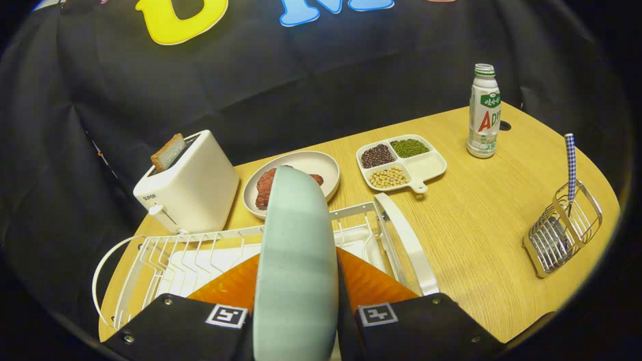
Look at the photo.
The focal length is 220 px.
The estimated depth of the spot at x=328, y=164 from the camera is 18.1 in.
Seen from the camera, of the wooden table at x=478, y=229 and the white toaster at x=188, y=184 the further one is the white toaster.
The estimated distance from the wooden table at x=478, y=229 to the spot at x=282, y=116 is 22.8 in.
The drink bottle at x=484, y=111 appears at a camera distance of 11.5 in.
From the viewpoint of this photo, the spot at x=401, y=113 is 25.7 in away.
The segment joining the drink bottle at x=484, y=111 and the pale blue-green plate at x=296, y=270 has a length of 15.7 in.
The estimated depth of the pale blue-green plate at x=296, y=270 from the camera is 3.4 in.
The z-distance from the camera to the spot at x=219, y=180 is 16.0 in.
